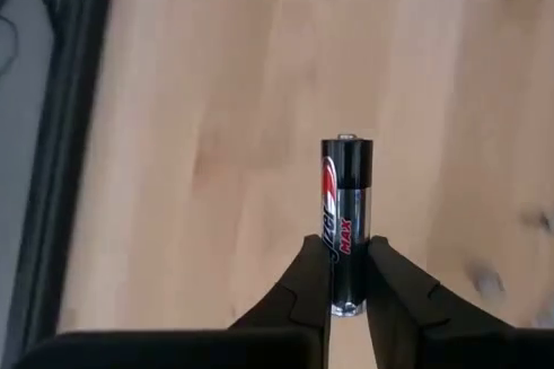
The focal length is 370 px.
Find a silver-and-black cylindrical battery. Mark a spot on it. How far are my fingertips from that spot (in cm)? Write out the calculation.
Where the fingertips would meet: at (355, 255), depth ≈ 11.0 cm
Silver-and-black cylindrical battery: at (346, 151), depth ≈ 8.6 cm
Ahead = object depth - fingertip depth = 8.6 - 11.0 = -2.4 cm
Right of the fingertips ≈ -0.4 cm
Down from the fingertips ≈ -2.8 cm
Total distance = √(ahead² + right² + down²) = √((-2.4)² + (-0.4)² + (-2.8)²) = 3.7 cm
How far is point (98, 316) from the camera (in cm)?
31.2
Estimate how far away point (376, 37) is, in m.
0.26
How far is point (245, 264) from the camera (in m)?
0.28
